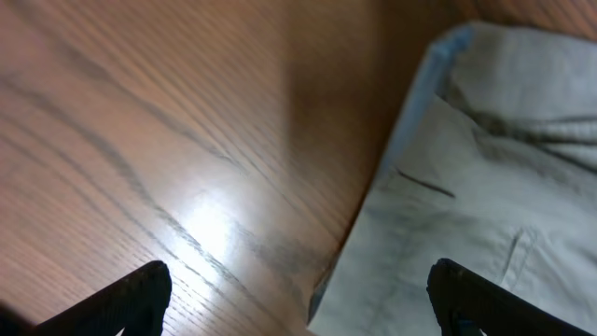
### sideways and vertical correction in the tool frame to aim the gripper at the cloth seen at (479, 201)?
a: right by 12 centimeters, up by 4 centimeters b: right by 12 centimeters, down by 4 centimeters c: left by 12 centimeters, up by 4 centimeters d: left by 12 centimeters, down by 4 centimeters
b

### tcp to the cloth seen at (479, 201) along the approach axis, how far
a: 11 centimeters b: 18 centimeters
a

